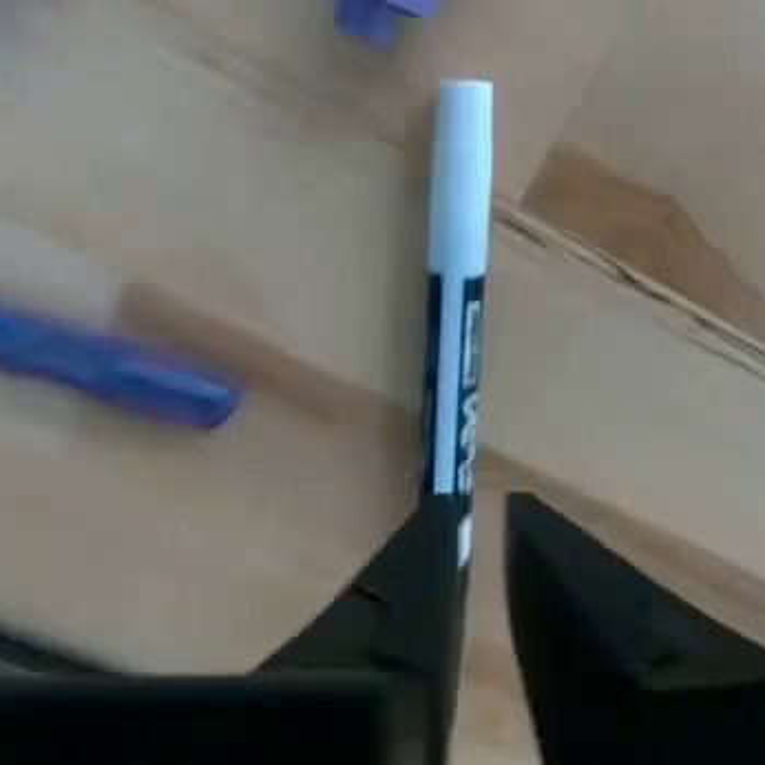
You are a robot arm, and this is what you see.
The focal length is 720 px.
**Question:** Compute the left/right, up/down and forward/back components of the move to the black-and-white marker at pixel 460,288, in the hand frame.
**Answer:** left 3 mm; up 30 mm; forward 25 mm

